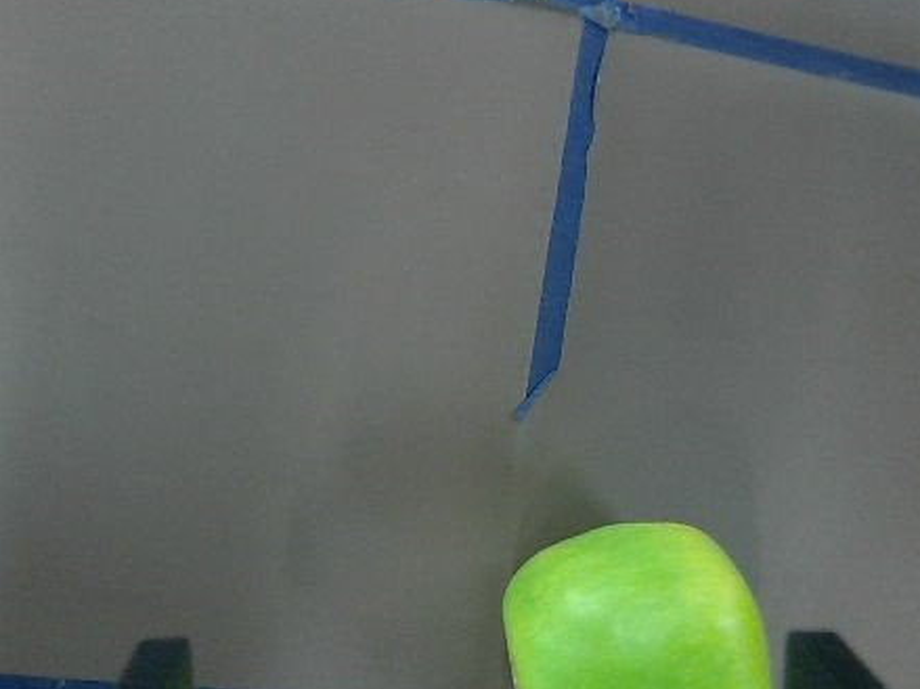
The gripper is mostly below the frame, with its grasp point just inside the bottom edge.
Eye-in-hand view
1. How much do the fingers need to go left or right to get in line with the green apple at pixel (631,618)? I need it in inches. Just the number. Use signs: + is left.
-1.9
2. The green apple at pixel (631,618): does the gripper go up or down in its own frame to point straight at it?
down
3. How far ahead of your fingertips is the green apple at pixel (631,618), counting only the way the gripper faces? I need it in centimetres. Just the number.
10.0
